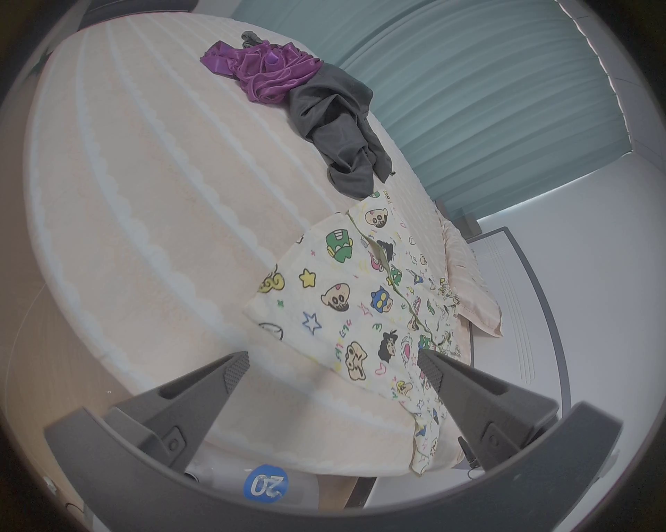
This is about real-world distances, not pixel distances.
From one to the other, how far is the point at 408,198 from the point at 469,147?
3.577ft

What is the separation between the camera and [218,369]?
65 mm

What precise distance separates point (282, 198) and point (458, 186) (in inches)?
66.99

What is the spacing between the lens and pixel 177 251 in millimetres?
115

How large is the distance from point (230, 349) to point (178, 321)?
1.79 inches

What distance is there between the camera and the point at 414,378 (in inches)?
11.36

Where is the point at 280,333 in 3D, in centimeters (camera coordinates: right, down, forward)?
(-4.6, 6.0, 14.9)

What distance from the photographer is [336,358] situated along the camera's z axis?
18.6 centimetres

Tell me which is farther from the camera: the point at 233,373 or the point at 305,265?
the point at 305,265

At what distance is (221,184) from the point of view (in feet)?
0.516

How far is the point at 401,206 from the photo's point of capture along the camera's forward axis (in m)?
0.533

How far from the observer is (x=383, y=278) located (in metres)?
0.307

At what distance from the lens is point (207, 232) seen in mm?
137

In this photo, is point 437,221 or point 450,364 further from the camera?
point 437,221

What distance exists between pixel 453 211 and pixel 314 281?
1821 millimetres

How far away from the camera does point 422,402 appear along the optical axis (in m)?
0.272

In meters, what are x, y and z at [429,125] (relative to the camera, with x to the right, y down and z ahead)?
(0.736, -1.073, 1.041)

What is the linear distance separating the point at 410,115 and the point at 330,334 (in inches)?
63.03

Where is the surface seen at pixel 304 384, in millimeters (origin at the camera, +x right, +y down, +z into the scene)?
(-28, 116, 155)

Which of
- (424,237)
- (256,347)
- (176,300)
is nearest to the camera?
(176,300)

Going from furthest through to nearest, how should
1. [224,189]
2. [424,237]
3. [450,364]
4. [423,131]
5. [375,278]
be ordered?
[423,131]
[424,237]
[375,278]
[224,189]
[450,364]

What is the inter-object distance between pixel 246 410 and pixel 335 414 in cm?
10.1

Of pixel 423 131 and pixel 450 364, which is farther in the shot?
pixel 423 131
